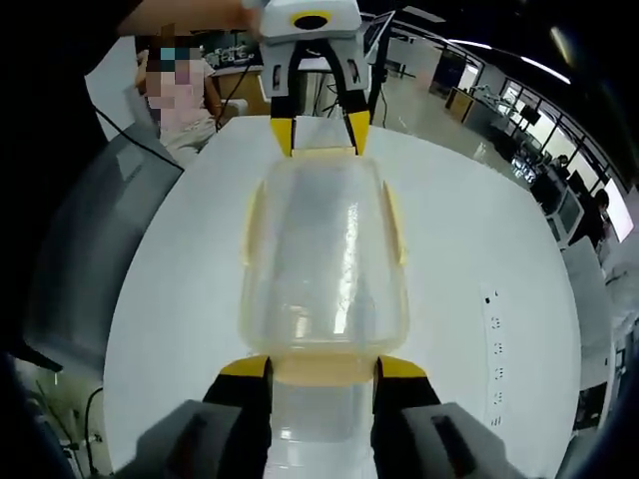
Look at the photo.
Can you tell how far pixel (226, 407) is from the camera?
(A) 12 cm
(B) 6 cm
(C) 3 cm
(B) 6 cm
Pixel (469, 129) closer than pixel (211, 300)?
(A) Yes
(B) No
(B) No
If you stretched a string from pixel (211, 300) straight to pixel (414, 135), how long would it be?
(A) 147 cm
(B) 295 cm
(B) 295 cm
